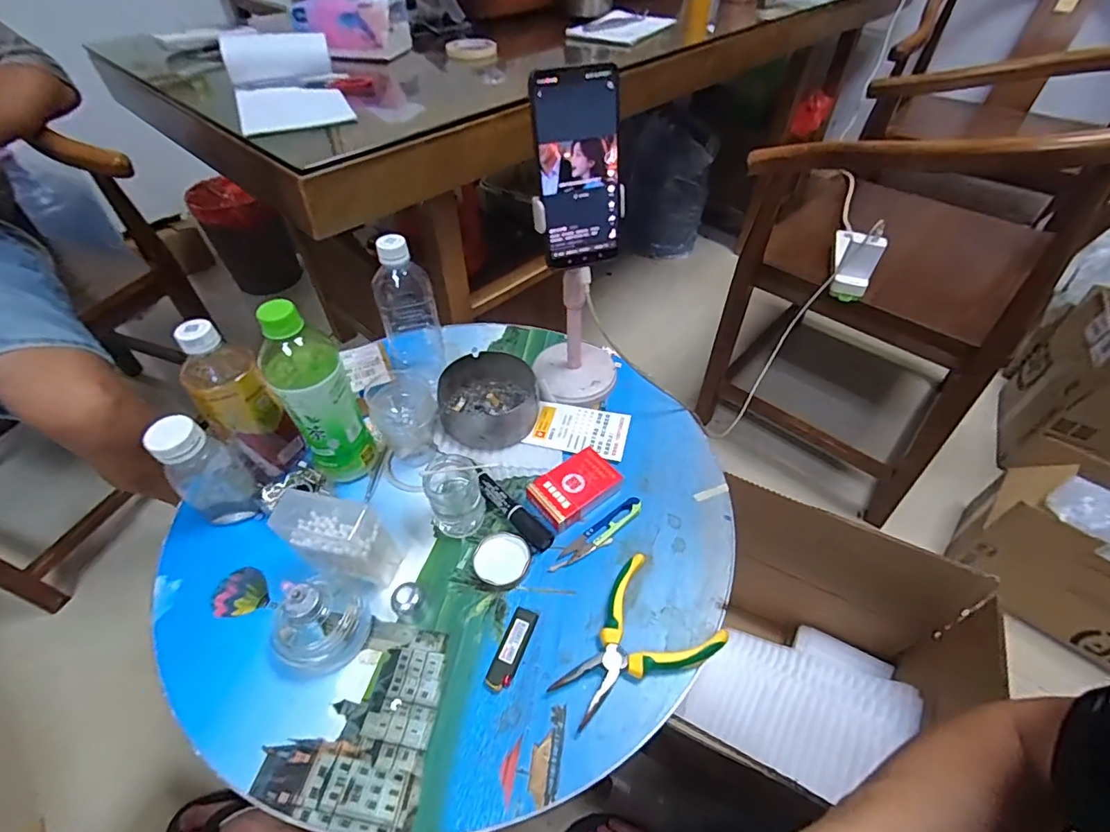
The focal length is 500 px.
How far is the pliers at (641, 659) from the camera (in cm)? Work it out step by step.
Edges: (547, 690), (728, 635)
Physical size across the view ≈ 16.2 cm
Apparent size = √((728 − 547)² + (690 − 635)²) = 189 px
Depth = focal length × physical size / apparent size = 500 × 16.2 / 189 = 42.9 cm
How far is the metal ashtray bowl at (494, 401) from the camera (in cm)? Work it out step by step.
Edges: (437, 400), (540, 400)
Physical size across the view ≈ 12.2 cm
Apparent size = 540 − 437 = 103 px
Depth = focal length × physical size / apparent size = 500 × 12.2 / 103 = 59.2 cm
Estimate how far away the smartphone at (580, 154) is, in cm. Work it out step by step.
Edges: (573, 65), (585, 266)
Physical size across the view ≈ 17.8 cm
Apparent size = √((585 − 573)² + (266 − 65)²) = 201 px
Depth = focal length × physical size / apparent size = 500 × 17.8 / 201 = 44.3 cm
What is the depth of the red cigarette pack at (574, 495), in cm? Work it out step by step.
Edges: (540, 512), (606, 460)
Physical size across the view ≈ 8.9 cm
Apparent size = √((606 − 540)² + (512 − 460)²) = 84 px
Depth = focal length × physical size / apparent size = 500 × 8.9 / 84 = 53.0 cm
